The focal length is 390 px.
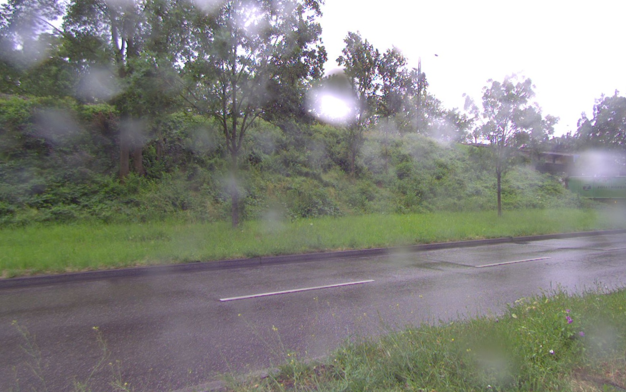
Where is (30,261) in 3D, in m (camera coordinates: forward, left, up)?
(7.88, 5.56, -1.23)

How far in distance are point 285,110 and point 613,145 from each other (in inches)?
1053

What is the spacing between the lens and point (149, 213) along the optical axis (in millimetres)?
14830

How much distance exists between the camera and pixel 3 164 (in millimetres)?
15469

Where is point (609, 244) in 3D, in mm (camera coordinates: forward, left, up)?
(12481, -9510, -1480)

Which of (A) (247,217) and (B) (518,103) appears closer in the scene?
(A) (247,217)

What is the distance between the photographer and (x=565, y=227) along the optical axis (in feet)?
55.7

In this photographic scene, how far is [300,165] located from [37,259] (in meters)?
14.9

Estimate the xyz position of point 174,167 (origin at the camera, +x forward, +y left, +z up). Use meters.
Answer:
(18.62, 6.54, 1.27)

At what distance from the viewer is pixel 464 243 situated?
44.3 ft

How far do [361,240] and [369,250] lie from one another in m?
0.50

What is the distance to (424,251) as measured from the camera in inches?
508

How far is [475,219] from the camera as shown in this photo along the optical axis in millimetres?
17949

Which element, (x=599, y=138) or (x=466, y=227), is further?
(x=599, y=138)

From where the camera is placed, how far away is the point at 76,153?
16.8 metres

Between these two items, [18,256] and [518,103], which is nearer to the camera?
[18,256]

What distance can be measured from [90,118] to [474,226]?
1870 cm

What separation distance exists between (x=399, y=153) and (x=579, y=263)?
20.7 meters

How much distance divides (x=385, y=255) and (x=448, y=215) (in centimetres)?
821

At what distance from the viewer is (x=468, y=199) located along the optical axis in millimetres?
23661

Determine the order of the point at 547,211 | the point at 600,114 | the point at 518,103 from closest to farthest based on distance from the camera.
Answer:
the point at 518,103
the point at 547,211
the point at 600,114

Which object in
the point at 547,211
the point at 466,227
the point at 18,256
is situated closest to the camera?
the point at 18,256

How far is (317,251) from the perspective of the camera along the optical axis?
416 inches
